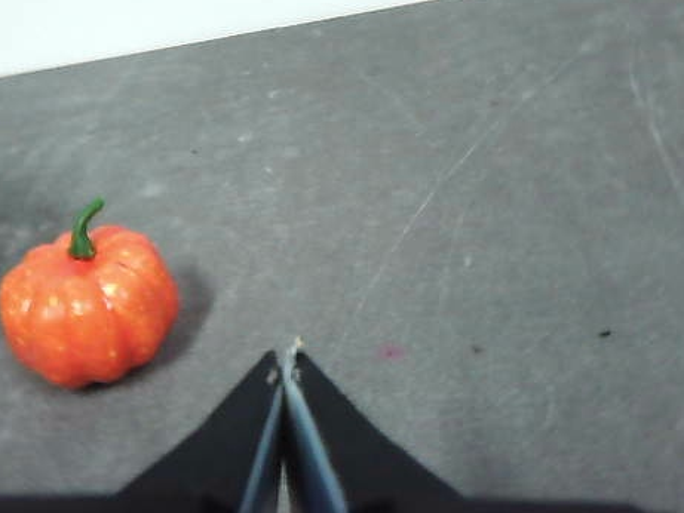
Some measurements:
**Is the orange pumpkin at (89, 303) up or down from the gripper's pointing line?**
Down.

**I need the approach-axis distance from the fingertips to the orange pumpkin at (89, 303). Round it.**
15 cm.

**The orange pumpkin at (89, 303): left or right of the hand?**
Left.

